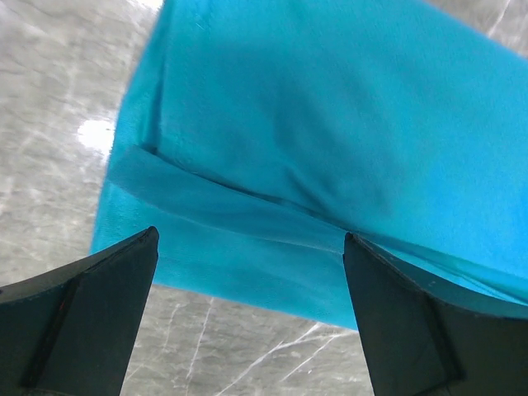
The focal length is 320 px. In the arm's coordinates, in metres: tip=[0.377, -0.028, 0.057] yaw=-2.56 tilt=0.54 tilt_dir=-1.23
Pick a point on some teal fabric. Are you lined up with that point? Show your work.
Teal fabric: at (285, 125)
Spot straight below the gripper: (243, 206)
Gap right in the image ≈ 0.024 m
Gap up in the image ≈ 0.045 m
Image right, in the arm's axes = (cos(yaw), sin(yaw)) = (cos(-2.56), sin(-2.56)) = (-0.836, -0.549)
Image up, in the arm's axes = (-sin(yaw), cos(yaw)) = (0.549, -0.836)
Move = gap right × image right + gap up × image up = 0.024 × (-0.836, -0.549) + 0.045 × (0.549, -0.836) = (0.005, -0.051) m
New position = tip + move = (0.377, -0.028) + (0.005, -0.051) = (0.382, -0.079) m
Length of the move = √(0.005² + (-0.051)²) = 0.051 m
Lined up (within 0.02 m)? 0.051 ≥ 0.02, so no
